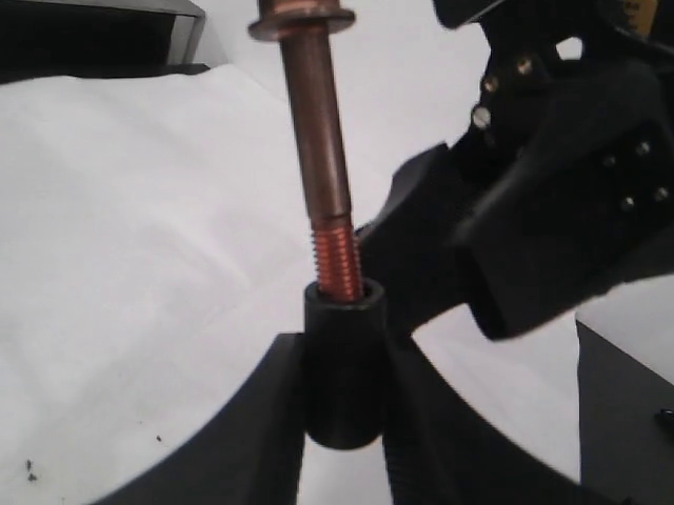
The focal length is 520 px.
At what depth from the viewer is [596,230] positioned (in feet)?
0.425

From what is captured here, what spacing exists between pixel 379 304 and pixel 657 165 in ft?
0.251

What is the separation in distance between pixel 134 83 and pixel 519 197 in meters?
0.570

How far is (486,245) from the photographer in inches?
4.82

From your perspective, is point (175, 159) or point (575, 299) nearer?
point (575, 299)

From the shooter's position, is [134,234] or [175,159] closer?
[134,234]

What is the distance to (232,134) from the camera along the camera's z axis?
0.612m

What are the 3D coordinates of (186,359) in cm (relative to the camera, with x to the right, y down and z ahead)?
(-9.5, 8.1, 32.7)

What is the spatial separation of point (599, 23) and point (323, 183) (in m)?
0.098

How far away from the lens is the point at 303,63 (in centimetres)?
9.1

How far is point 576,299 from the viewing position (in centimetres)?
12.9

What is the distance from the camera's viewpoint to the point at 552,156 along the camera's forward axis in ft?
0.408

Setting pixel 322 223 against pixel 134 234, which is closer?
pixel 322 223

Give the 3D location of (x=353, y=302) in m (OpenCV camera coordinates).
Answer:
(0.003, 0.014, 0.101)

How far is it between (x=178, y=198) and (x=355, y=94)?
1.133 ft

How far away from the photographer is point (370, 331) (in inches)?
3.98

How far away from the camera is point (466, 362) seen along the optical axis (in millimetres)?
471

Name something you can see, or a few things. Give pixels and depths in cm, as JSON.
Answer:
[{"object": "black sleeve", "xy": [342, 404], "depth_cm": 10.3}]
